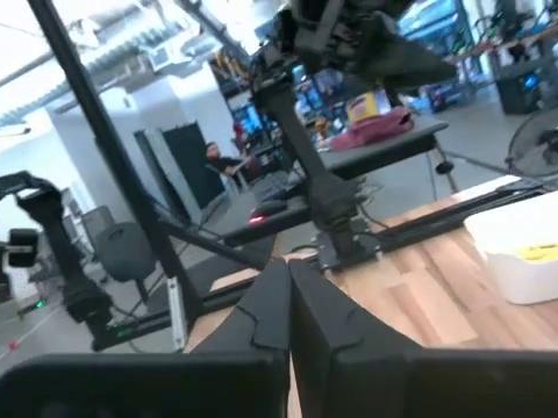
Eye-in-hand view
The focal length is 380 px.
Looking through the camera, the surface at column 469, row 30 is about 4.8 metres away.
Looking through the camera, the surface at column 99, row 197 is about 5.1 metres away.
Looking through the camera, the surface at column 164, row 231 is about 0.8 metres away.
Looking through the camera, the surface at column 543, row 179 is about 2.7 metres away.
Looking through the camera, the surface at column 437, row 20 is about 4.9 metres away.
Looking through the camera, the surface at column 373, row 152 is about 1.1 metres away.
